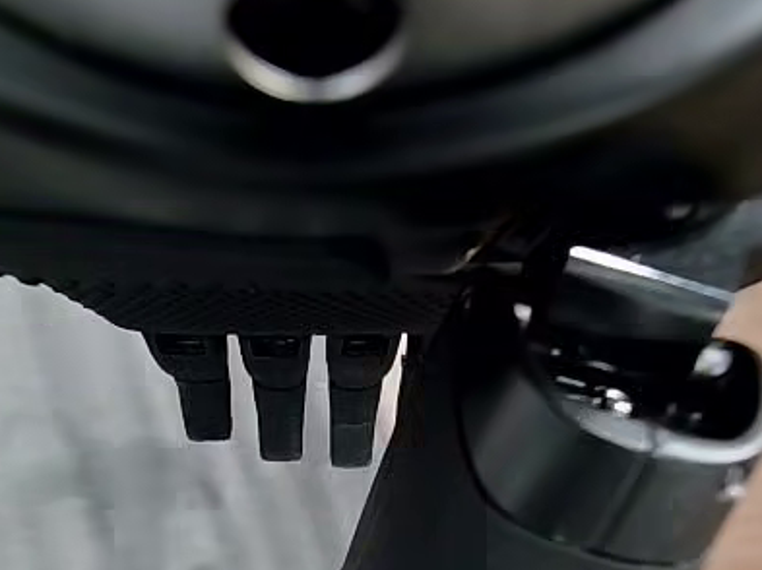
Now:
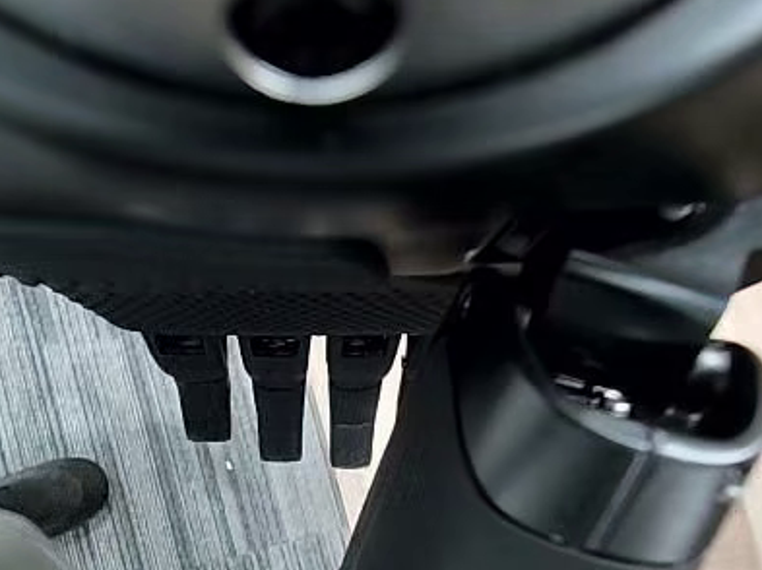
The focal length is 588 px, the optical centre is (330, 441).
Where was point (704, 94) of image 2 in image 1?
on the gripper
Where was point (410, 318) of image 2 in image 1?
on the gripper
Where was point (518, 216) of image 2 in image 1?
on the gripper
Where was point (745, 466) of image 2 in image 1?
on the gripper
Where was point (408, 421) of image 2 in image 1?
on the gripper
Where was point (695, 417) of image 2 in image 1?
on the gripper
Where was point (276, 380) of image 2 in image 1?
on the gripper
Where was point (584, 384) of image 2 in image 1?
on the gripper
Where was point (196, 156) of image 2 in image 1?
on the gripper
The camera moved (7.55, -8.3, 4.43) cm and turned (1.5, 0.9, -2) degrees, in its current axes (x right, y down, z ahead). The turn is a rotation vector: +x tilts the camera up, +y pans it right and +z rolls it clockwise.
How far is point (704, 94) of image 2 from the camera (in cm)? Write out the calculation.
In image 1: it moves with the camera, so can't triangulate
Depth by eye ≈ 4.6 cm
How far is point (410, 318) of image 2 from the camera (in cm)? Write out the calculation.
In image 1: it moves with the camera, so can't triangulate
Depth by eye ≈ 8.6 cm
